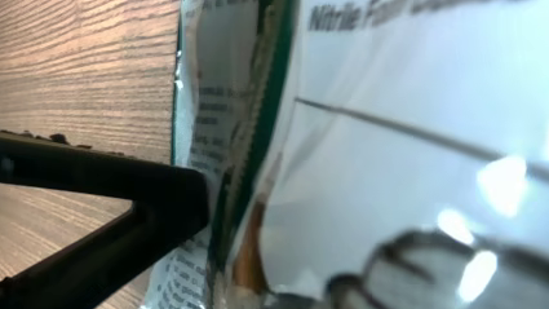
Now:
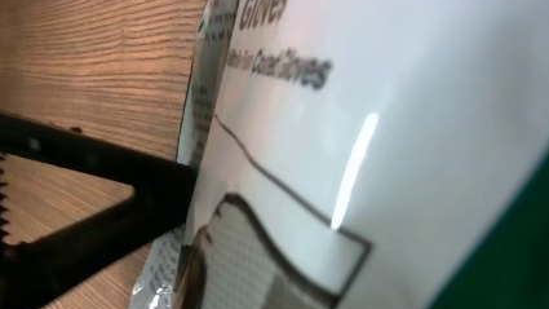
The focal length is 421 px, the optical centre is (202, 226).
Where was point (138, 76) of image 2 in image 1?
[98, 50]
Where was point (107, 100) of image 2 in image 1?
[70, 82]
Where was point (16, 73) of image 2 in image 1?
out of view
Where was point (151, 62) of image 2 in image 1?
[109, 32]
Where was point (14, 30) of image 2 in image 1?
out of view
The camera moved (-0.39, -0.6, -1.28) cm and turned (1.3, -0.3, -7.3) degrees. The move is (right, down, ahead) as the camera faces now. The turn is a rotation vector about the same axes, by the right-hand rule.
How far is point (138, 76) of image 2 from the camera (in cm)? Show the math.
Same point in image 1: (98, 50)
Lens distortion: small
With the camera's turn undone = (98, 50) rotated by (-1.3, 0.3, 7.3) degrees = (124, 50)
Disparity in y = 50 - 76 = -26 px
Pixels from centre = 50 - 226 = -176 px
Depth = (focal length * move down - pixels from centre * move ahead) / disparity = (421 * (-0.6) - (-176) * (-1.28)) / (-26) = (-252.6 - 225.28) / (-26) = -477.88 / (-26) = 18.4 cm
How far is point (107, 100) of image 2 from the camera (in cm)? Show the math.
Same point in image 1: (70, 82)
Lens distortion: small
With the camera's turn undone = (70, 82) rotated by (-1.3, 0.3, 7.3) degrees = (92, 78)
Disparity in y = 78 - 100 = -22 px
Pixels from centre = 78 - 226 = -148 px
Depth = (focal length * move down - pixels from centre * move ahead) / disparity = (421 * (-0.6) - (-148) * (-1.28)) / (-22) = (-252.6 - 189.44) / (-22) = -442.04 / (-22) = 20.1 cm
